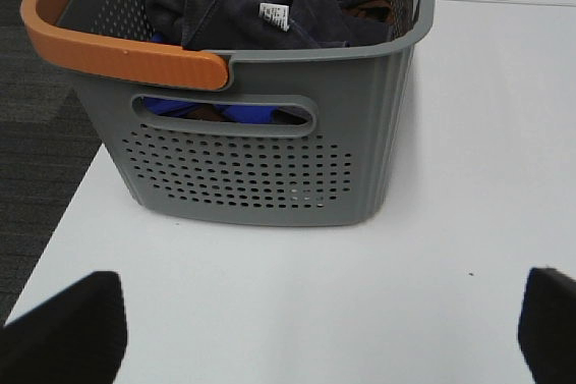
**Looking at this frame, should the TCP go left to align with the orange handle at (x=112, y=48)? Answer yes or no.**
Yes

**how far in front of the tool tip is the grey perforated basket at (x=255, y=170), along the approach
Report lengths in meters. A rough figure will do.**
0.25

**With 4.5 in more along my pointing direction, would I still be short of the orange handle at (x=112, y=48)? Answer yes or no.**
Yes

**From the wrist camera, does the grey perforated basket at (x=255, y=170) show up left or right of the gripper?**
left

